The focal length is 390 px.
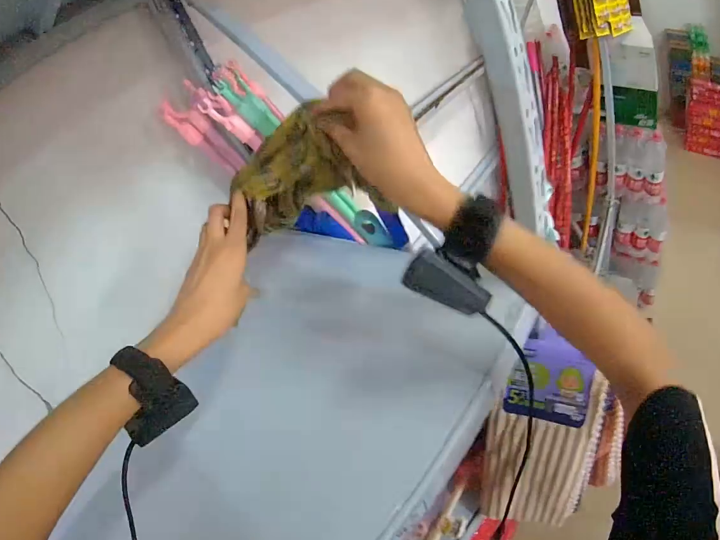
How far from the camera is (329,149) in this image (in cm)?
35.9

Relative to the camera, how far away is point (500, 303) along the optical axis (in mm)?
397

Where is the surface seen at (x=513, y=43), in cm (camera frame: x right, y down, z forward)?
(13.1, -19.1, 26.9)

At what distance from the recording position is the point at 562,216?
124.0cm

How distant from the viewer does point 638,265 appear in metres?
1.499

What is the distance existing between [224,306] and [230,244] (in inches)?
2.36

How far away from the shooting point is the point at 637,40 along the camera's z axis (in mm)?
959

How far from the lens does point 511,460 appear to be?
1.529 feet

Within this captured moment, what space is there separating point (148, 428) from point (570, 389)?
0.454 meters

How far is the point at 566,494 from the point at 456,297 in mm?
376

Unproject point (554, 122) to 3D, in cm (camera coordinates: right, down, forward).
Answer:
(72.1, -55.4, 124.5)

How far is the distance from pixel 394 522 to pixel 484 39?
1.319 feet

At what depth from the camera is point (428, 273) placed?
11.85 inches

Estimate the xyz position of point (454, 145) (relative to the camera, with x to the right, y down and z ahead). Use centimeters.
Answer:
(33.8, -44.3, 131.7)

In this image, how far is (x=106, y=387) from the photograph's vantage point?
0.733 feet

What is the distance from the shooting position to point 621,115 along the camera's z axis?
3.967 ft
